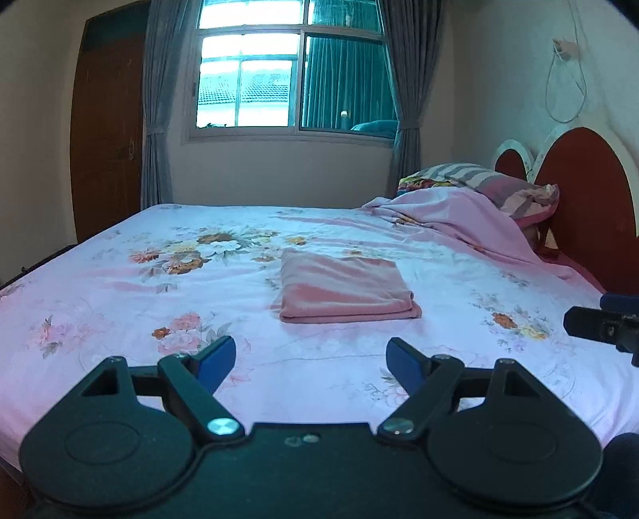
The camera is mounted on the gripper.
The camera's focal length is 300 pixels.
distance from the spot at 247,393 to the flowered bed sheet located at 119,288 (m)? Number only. 0.419
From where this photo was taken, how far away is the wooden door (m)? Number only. 1.710
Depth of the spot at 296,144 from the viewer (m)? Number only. 1.877
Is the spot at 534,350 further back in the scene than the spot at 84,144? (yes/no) no
